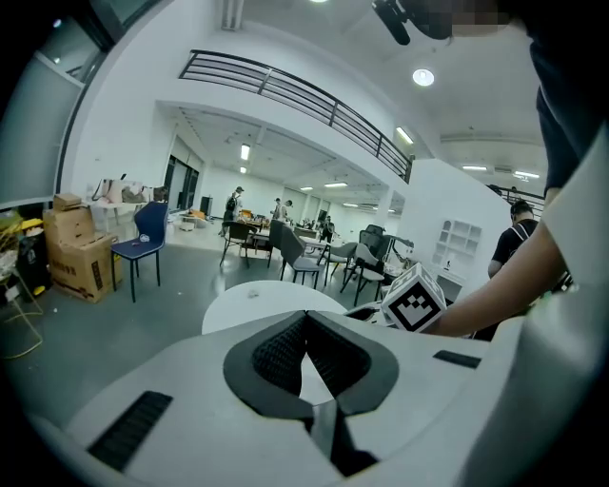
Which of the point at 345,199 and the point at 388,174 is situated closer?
the point at 388,174

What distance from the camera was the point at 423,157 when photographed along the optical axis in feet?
13.60

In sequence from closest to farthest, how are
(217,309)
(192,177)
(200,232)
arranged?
(217,309), (200,232), (192,177)

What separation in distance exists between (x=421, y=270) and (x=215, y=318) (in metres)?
0.49

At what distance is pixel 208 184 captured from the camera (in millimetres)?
4776

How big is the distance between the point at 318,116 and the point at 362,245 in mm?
2809

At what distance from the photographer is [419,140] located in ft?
12.72

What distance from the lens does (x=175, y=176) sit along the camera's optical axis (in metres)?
3.46

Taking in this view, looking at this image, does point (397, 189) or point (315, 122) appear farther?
point (397, 189)

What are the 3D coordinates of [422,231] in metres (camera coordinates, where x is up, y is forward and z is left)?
(0.207, 3.267, -3.220)

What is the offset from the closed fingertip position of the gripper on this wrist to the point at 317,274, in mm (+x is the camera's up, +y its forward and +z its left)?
(-381, 1621, -157)

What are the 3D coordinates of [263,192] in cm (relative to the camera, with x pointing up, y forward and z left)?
(184.9, 541.2, 161.3)

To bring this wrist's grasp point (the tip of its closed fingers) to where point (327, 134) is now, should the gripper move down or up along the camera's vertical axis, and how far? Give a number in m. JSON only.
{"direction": "up", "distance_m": 2.145}

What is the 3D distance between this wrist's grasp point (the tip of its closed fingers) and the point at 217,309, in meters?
0.42

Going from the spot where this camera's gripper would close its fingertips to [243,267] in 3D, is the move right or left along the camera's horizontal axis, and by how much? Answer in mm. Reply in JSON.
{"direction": "left", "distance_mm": 965}

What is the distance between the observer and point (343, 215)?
228.68 inches

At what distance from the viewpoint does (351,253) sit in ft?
6.94

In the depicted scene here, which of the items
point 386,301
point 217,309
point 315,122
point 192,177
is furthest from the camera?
point 192,177

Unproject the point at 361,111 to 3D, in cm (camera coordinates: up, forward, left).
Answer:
(329.0, 282.1, -147.2)

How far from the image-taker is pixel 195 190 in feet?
15.24

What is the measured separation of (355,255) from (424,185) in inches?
140.71

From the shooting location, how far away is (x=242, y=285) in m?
0.54

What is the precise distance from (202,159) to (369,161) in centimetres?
573.7

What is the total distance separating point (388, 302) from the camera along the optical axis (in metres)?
0.16

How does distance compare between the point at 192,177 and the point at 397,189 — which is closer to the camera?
the point at 397,189

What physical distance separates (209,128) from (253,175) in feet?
8.06

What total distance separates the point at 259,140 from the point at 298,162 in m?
1.52
